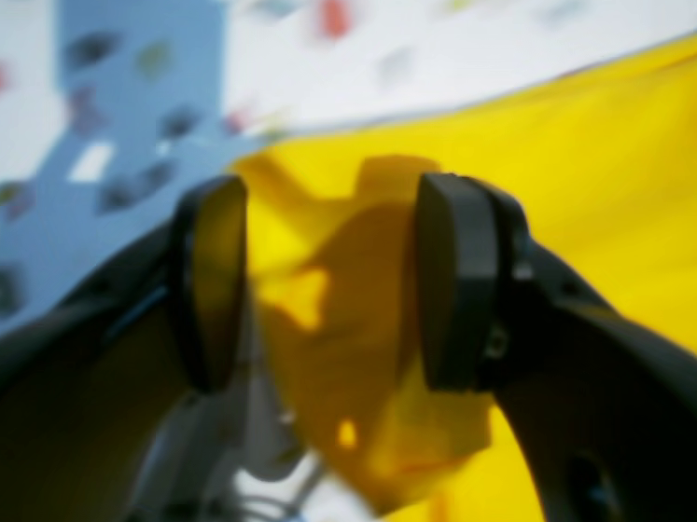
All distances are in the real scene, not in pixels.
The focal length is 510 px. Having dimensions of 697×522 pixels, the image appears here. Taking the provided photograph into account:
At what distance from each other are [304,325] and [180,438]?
52mm

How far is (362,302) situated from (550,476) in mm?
61

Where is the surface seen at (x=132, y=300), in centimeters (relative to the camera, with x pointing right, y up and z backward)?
(-3.4, -0.6, -8.0)

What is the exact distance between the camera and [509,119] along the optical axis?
132 millimetres

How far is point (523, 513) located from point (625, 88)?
4.82 inches

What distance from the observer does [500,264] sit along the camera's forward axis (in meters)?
0.085

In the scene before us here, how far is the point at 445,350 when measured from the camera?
0.091m

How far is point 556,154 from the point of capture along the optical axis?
0.134 m

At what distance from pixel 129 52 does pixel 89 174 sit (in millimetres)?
34

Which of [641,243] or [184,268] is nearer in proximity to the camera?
[184,268]

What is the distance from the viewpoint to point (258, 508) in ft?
0.500

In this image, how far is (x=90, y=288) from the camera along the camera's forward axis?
8.2 centimetres

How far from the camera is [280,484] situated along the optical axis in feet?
0.496

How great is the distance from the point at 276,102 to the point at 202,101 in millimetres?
19

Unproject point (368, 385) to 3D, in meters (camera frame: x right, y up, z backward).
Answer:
(0.005, -0.034, -0.140)

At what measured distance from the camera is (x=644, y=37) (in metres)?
0.129

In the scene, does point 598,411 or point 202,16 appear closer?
point 598,411

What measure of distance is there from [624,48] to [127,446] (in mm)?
144

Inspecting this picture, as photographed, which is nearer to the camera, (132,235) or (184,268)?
(184,268)

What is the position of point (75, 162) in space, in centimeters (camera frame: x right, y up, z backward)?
(-7.3, 2.6, -13.3)

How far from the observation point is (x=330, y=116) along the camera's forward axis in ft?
0.432
